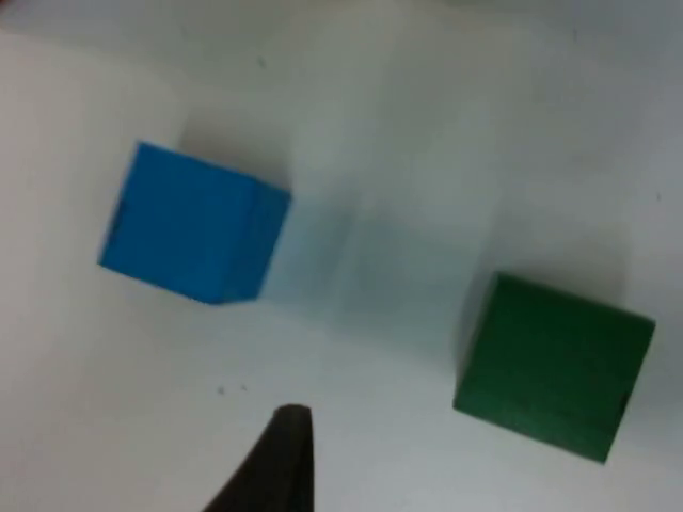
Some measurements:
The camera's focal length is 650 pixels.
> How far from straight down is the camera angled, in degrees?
~13°
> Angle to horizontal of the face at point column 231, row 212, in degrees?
~3°
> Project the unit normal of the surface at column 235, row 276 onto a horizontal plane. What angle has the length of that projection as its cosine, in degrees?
~2°
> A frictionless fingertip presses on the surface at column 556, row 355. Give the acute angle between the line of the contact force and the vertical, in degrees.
~1°
